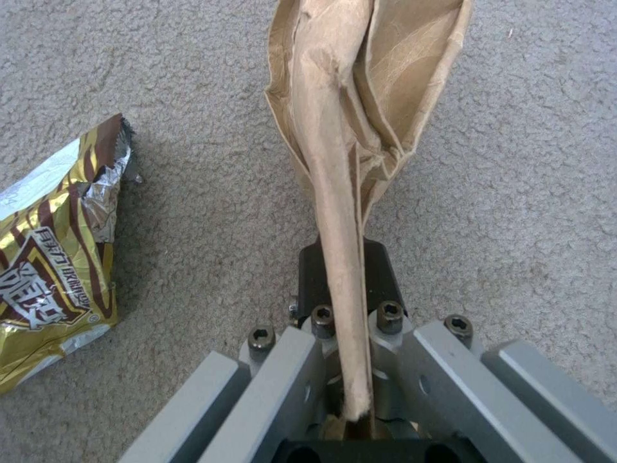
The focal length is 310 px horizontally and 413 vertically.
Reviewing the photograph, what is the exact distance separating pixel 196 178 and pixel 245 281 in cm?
4.1

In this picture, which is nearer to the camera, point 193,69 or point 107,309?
point 107,309

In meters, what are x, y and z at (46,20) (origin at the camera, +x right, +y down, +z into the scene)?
(-0.129, -0.078, 0.152)

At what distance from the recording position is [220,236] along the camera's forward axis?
0.133 metres

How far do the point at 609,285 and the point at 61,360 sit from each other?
233mm

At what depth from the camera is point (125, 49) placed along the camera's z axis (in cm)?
15.0

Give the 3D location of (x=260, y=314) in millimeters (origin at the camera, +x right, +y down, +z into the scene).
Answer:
(-20, 25, 128)

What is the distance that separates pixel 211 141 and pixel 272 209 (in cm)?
3.7

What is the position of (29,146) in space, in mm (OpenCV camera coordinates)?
(-125, -29, 138)

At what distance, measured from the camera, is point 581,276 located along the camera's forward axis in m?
0.142

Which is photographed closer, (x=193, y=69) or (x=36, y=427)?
(x=36, y=427)

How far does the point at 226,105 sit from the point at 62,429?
11.6 centimetres

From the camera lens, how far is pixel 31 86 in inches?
5.66

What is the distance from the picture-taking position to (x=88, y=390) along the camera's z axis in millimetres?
115

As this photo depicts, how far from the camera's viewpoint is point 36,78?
0.475 feet

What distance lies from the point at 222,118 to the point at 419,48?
8.8cm

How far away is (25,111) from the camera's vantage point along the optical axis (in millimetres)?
141

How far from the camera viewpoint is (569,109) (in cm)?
16.3

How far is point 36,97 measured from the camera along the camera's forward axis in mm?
143

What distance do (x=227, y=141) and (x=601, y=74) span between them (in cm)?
20.2
